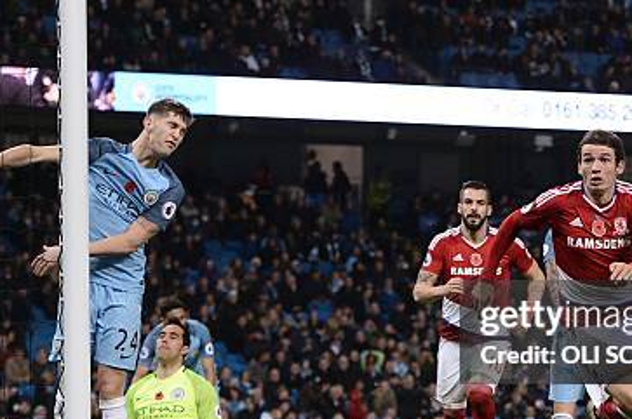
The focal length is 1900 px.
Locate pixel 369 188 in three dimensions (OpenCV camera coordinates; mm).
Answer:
(1166, -451, 41079)

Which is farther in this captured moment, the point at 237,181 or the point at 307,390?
the point at 237,181

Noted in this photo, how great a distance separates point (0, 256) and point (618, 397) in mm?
19190

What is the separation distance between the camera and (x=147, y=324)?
103 ft

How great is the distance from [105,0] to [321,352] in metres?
7.78

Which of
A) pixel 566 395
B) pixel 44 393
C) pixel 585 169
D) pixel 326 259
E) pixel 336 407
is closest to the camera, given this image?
pixel 585 169

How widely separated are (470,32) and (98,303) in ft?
93.4

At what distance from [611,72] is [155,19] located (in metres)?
9.71

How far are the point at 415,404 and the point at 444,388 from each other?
1583 cm

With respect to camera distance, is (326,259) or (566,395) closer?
(566,395)

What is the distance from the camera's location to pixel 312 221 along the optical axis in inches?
1506

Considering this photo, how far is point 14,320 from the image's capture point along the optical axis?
98.2 feet

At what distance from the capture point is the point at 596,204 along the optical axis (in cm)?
1268

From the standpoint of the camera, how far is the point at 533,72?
126 feet

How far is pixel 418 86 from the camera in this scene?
3709 cm

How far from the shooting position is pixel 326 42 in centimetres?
3777

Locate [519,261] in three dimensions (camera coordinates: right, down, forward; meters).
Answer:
(1.69, 0.43, 15.75)

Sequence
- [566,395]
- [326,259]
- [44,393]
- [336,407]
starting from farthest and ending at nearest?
1. [326,259]
2. [336,407]
3. [44,393]
4. [566,395]

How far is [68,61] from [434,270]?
6.10 m

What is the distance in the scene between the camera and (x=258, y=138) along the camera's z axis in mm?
42050

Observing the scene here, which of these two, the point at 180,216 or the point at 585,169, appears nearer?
the point at 585,169

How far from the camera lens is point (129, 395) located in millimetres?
14983

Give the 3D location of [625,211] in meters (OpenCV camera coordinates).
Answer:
(2.06, 0.01, 12.62)
